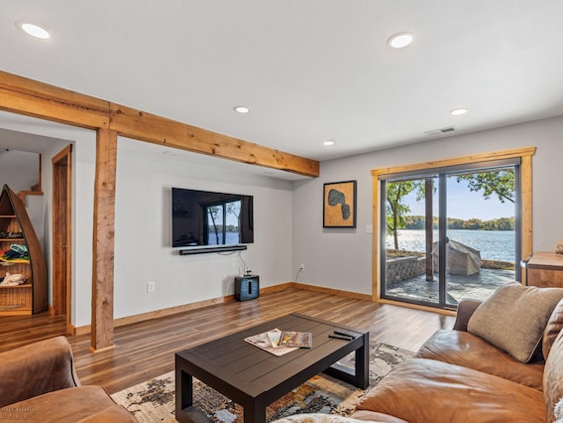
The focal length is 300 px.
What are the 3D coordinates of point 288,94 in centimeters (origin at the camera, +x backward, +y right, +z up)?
(-270, 7, 104)

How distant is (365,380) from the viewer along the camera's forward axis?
85.0 inches

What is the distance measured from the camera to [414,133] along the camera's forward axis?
3771 mm

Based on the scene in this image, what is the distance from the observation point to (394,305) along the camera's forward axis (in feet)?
14.4

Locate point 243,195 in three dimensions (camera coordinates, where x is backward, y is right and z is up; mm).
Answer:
(-5150, -638, 276)

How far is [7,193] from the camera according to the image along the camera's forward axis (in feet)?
13.7

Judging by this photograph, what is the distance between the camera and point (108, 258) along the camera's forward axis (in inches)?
116

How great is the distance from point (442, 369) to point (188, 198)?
3.73 meters

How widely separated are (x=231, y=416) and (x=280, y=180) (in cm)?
436

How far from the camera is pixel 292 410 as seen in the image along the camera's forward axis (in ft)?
6.32

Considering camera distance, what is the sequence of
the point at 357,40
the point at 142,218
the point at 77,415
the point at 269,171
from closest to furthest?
the point at 77,415 < the point at 357,40 < the point at 142,218 < the point at 269,171

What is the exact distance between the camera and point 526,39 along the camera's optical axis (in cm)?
182

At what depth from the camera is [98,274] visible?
9.42 ft

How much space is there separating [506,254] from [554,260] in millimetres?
1475

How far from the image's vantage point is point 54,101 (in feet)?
8.55

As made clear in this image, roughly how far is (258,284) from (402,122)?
327 centimetres

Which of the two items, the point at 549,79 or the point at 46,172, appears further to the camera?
the point at 46,172

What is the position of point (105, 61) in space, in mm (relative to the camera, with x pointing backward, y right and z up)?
(-2193, -1239, 1061)

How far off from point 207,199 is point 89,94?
2105 millimetres

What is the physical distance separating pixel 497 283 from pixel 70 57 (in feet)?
16.0

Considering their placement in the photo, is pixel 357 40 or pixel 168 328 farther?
pixel 168 328

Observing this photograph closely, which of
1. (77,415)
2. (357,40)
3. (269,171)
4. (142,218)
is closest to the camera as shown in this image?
(77,415)

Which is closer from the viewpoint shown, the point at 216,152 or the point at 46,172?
the point at 216,152
